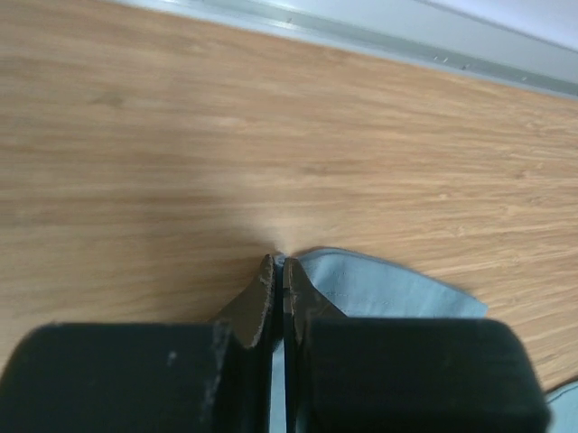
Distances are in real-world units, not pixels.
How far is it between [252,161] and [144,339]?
11.6cm

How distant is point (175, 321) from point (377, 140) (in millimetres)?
121

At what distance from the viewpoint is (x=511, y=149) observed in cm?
21.6

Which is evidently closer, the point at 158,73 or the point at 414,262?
the point at 158,73

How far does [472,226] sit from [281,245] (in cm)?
12.5

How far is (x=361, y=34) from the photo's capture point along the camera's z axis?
0.17 metres

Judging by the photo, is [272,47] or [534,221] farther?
[534,221]

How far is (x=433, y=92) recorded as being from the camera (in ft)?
0.59

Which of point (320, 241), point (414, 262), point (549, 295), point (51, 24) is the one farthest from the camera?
point (549, 295)

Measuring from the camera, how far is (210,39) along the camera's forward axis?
129mm

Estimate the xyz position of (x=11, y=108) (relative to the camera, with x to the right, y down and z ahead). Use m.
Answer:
(-0.085, -0.034, 0.107)

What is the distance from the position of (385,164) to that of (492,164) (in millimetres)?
83

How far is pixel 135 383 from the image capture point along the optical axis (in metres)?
0.03

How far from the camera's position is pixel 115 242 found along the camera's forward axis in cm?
12.5

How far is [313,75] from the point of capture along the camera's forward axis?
0.15 m

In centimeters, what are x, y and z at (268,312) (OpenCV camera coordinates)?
(-0.5, 2.3, 8.8)

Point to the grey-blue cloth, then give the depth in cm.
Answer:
(388,289), 18.1 cm

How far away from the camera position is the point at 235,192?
0.466 feet
